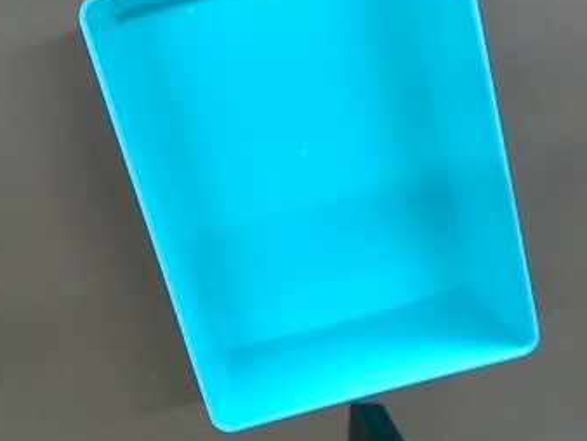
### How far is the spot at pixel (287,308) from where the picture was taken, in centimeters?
57.8cm from the camera.

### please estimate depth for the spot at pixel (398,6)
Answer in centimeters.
Roughly 51.7cm.

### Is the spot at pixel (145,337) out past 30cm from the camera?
yes

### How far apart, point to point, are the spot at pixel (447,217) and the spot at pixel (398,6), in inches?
Roughly 6.9in.

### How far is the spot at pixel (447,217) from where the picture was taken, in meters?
That's 0.572m.

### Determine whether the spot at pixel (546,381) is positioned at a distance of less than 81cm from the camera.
yes

